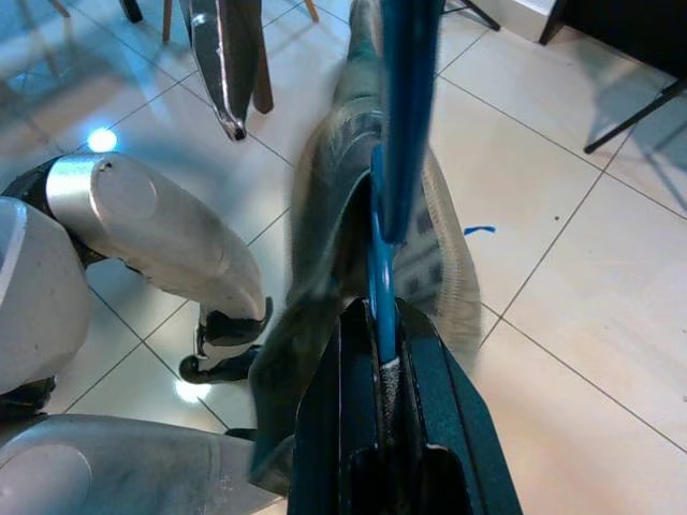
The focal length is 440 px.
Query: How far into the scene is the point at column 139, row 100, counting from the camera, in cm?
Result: about 121.6 cm
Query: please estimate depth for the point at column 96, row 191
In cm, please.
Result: about 32.0 cm
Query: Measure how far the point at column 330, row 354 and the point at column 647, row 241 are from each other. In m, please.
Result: about 1.158 m
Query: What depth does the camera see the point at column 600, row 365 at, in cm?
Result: about 87.9 cm
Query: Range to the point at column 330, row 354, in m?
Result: about 0.081 m
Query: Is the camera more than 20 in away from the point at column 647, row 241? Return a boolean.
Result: true
